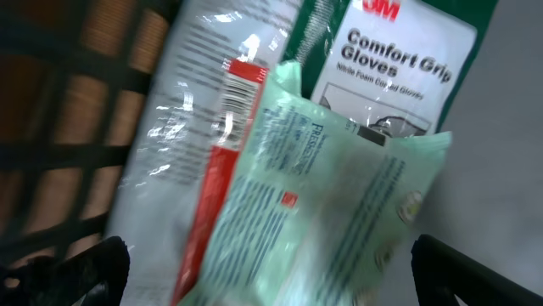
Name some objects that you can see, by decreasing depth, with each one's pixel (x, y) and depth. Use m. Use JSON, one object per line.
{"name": "clear plastic package", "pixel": [153, 211], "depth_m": 0.132}
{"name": "light green plastic packet", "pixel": [316, 207], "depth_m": 0.104}
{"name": "black plastic crate", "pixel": [75, 74], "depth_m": 0.098}

